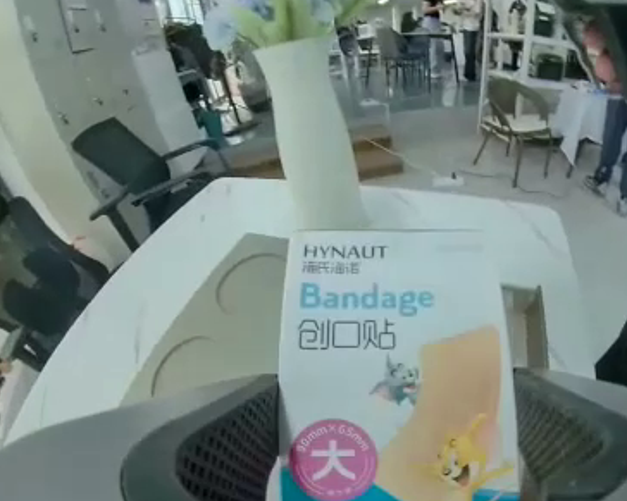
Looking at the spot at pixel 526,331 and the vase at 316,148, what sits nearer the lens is the spot at pixel 526,331.
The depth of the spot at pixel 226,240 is 0.44 m.
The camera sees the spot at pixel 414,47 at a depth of 2.81 m.
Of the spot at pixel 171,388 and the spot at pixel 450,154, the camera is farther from the spot at pixel 450,154.
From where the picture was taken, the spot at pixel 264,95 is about 3.37 m away.
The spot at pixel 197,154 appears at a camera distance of 2.47 m.
